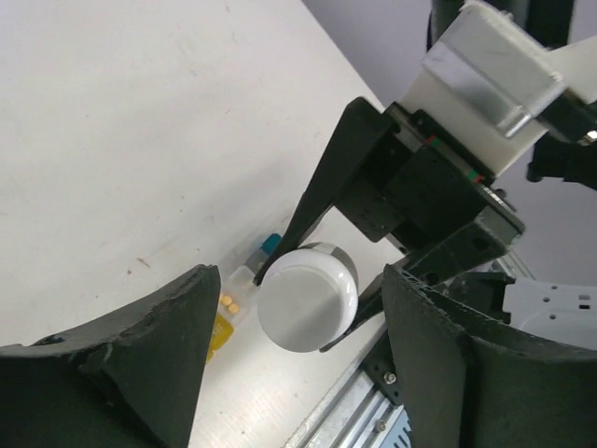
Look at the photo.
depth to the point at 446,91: 0.160 metres
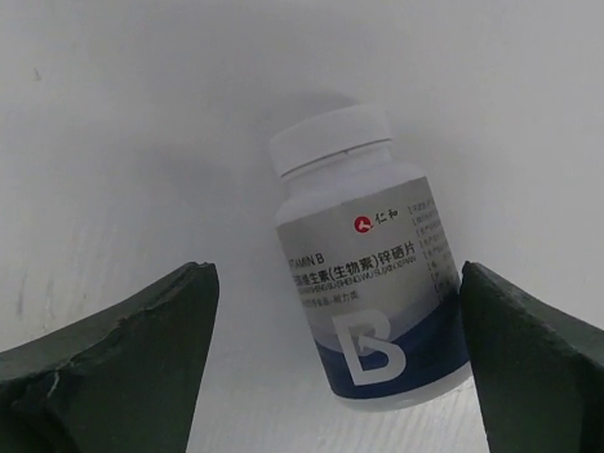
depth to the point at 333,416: 0.190 metres
